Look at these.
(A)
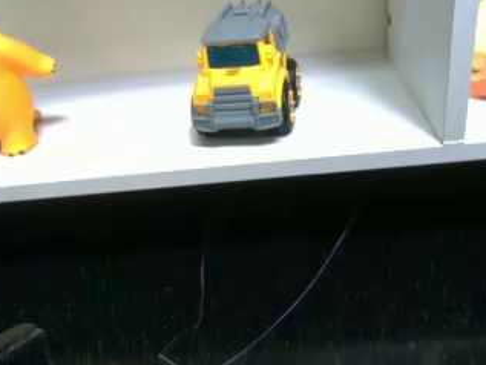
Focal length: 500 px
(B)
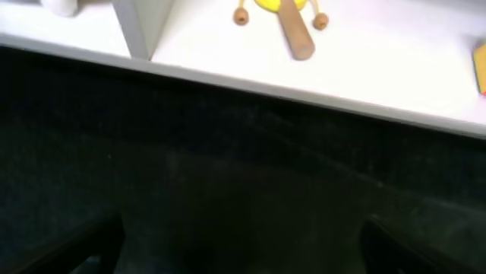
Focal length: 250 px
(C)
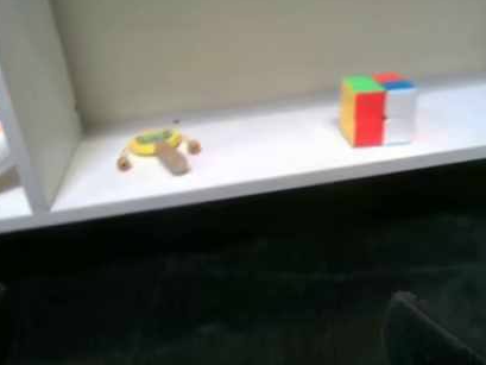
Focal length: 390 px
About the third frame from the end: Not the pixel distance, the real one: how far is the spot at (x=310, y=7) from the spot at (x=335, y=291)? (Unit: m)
about 0.254 metres

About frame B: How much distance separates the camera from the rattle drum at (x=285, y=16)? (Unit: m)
about 0.195 metres

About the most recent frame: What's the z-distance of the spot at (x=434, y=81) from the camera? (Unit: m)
about 0.474 metres

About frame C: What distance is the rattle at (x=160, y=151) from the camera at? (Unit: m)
about 0.349 metres

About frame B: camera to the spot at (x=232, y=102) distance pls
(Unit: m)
about 0.269 metres

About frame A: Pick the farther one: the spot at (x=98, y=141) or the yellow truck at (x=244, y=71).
the spot at (x=98, y=141)

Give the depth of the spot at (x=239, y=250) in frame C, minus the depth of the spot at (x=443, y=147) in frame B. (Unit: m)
0.089 metres

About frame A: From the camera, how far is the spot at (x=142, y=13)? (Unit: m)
about 0.450 metres

